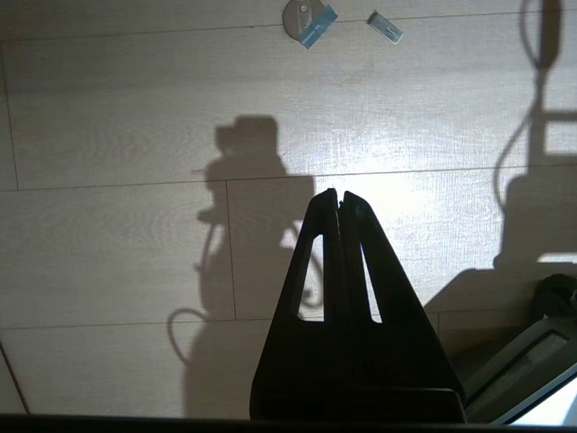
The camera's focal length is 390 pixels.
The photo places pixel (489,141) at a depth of 51.6 centimetres.
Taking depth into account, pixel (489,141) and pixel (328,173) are 22.1 centimetres apart.
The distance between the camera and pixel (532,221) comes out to 52.4 centimetres.
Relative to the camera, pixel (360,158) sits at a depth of 52.8 centimetres.
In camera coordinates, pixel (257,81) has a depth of 52.4 centimetres.
